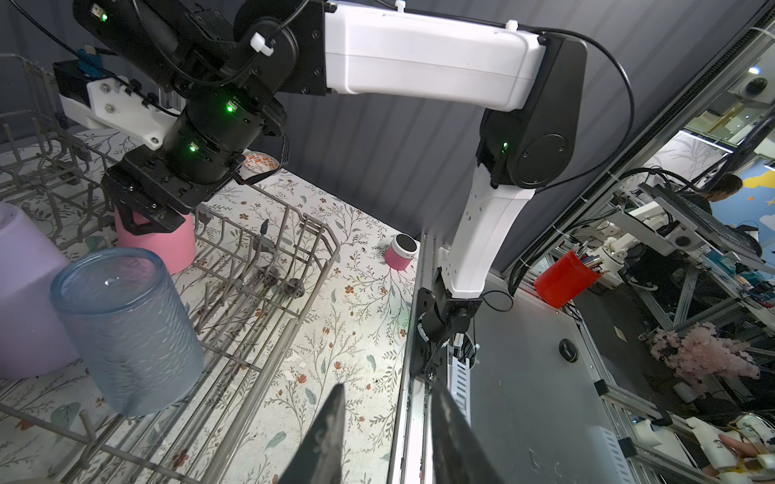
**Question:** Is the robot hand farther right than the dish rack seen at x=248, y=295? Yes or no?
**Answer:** yes

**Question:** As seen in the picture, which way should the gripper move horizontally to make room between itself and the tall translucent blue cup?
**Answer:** right

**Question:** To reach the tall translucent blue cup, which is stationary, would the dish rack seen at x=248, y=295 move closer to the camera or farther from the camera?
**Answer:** closer

